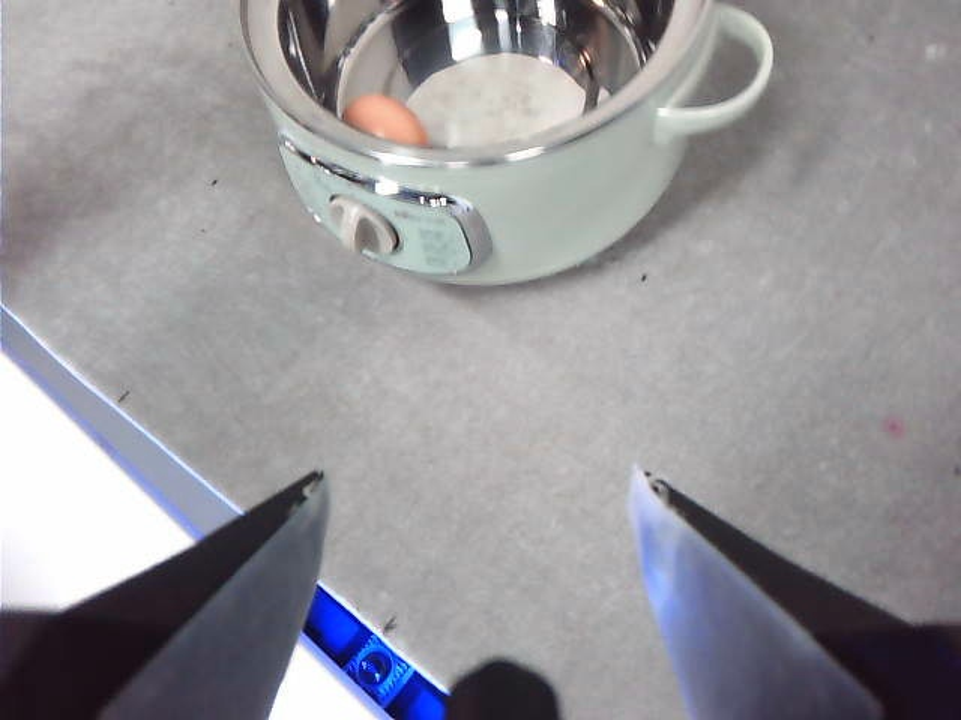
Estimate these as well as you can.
Suppose someone rolled the pot handle directly at the egg near (379, 116). Would it head toward the right or left of the photo?
[a] left
[b] right
[a]
To get the pot handle sliding away from the egg near (379, 116), which side of it do I hit, right or left, camera view?
[a] right
[b] left
[b]
